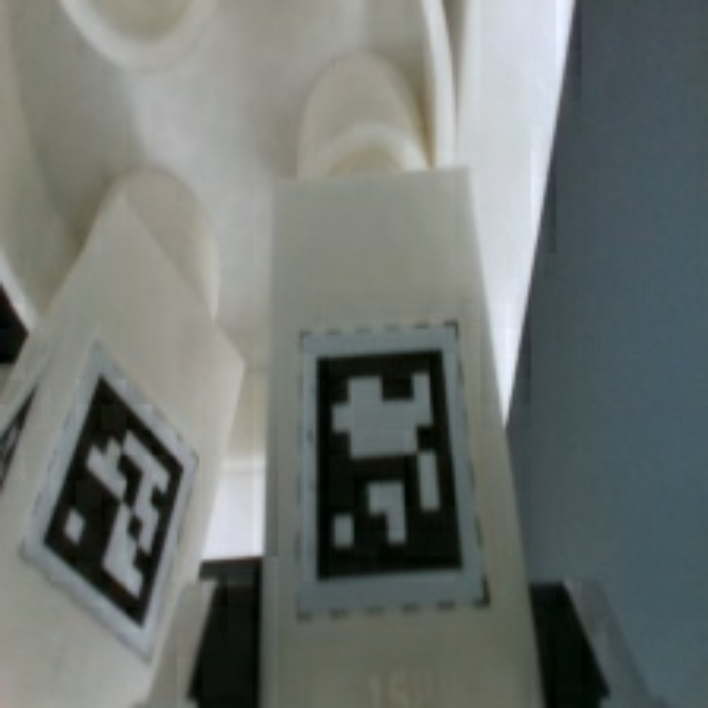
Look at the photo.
The surface at <112, 121> lies at a distance from the surface at <655, 273> of about 157 millimeters.
From where the picture was taken, the surface at <485, 71> is about 99 millimeters away.
Relative to the surface at <475, 191>, the surface at <668, 342> is further back by 59 millimeters.
From the camera's viewpoint, the closer of the surface at <112, 121> and the surface at <216, 532> is the surface at <112, 121>.
Looking through the camera, the surface at <655, 273> is about 157 millimeters away.
The photo places the surface at <624, 529> at a depth of 203 millimeters.
